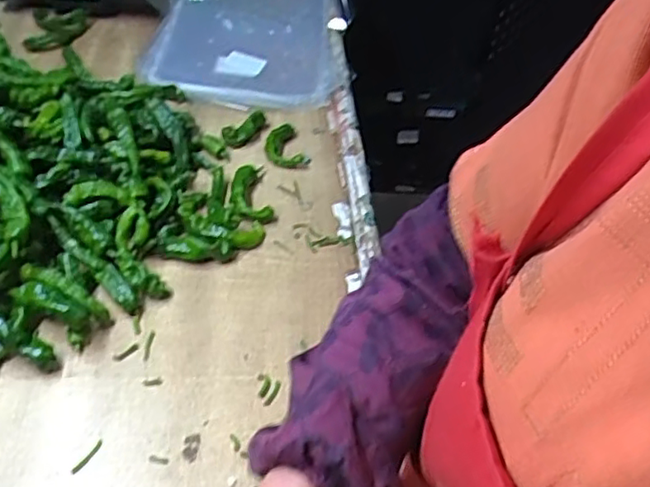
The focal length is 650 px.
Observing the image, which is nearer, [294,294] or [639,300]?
[639,300]

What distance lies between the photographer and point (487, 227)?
13.35 inches

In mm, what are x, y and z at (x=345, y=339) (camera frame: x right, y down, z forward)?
(12, 57, 383)

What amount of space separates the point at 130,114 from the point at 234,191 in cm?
19.3

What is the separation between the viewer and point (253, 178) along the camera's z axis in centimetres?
83.0

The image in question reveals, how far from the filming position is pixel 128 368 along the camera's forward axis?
0.626 m

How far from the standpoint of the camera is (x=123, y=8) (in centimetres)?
125.8

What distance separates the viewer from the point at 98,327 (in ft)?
2.150

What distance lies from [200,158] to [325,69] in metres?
0.316

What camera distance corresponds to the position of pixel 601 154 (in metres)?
0.267

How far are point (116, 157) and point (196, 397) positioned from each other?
1.047 ft

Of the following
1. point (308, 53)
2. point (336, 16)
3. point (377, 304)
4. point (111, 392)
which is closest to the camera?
point (377, 304)

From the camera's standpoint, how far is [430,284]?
1.278 feet

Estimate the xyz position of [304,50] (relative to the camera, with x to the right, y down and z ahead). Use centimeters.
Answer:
(-3.6, -33.5, 112.1)

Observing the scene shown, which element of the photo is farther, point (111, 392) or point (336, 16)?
point (336, 16)

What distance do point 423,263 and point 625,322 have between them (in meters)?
0.174

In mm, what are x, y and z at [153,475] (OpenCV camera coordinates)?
(-148, 199, 548)

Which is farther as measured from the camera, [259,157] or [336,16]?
[336,16]

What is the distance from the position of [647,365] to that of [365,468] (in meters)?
0.157

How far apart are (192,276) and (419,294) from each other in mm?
381

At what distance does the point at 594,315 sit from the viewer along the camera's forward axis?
24.2 centimetres

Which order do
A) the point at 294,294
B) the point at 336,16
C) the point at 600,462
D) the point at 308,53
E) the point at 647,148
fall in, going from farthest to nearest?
the point at 336,16, the point at 308,53, the point at 294,294, the point at 647,148, the point at 600,462

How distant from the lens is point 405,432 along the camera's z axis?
360 millimetres
